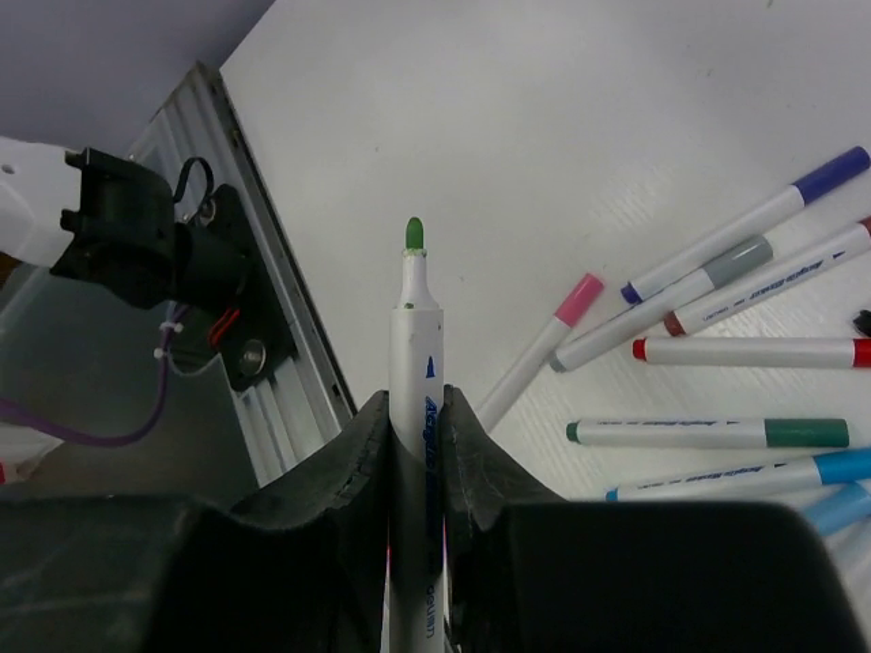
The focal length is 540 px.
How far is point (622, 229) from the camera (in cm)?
29.6
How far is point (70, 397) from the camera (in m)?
0.585
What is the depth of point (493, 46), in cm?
37.0
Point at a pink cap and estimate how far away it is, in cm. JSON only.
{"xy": [588, 289], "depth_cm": 29.4}
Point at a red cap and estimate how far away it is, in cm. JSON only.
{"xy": [640, 347], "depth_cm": 27.0}
